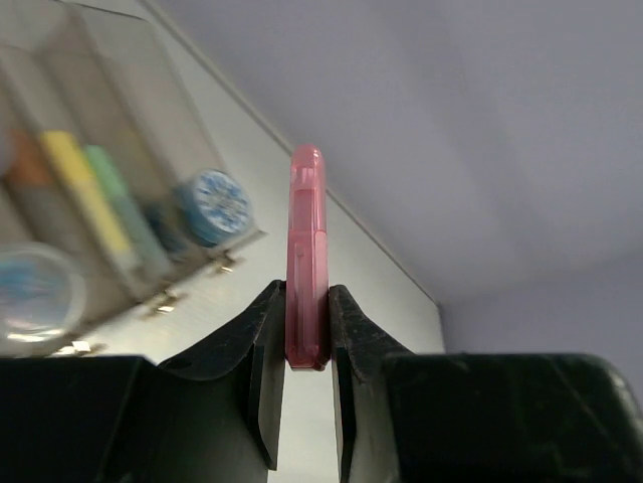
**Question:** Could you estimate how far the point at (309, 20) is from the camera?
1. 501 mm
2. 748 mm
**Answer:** 1.

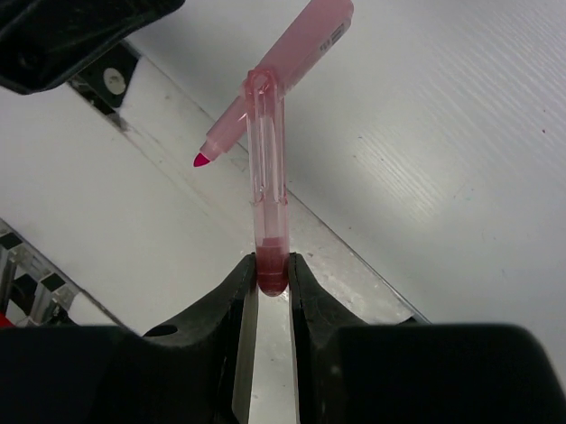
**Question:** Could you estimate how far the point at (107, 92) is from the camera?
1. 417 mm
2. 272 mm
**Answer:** 1.

